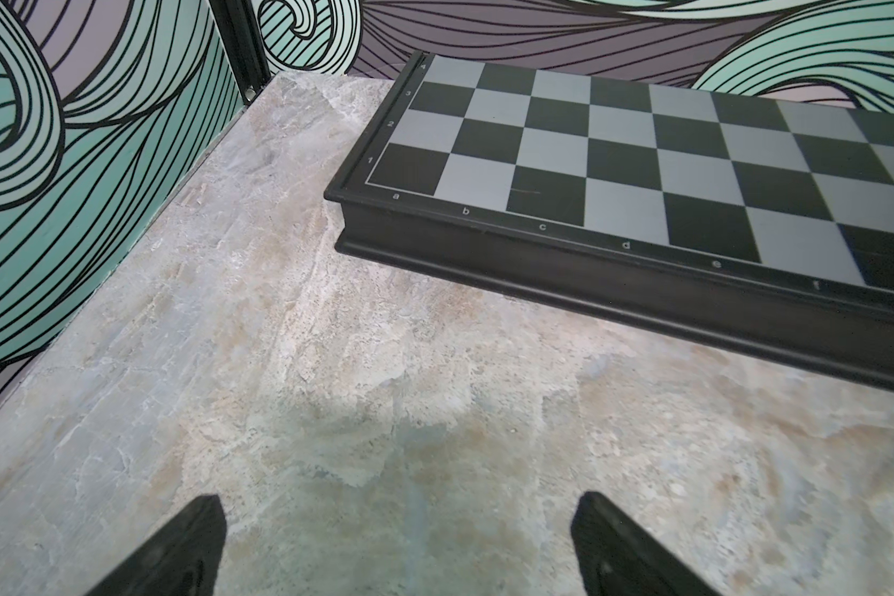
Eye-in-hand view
[INFO] the chessboard at 665,172 alignment move from the gripper's centerline: right by 16 centimeters, up by 6 centimeters
[INFO] the chessboard at 665,172 approach depth from the gripper tips: 16 centimeters
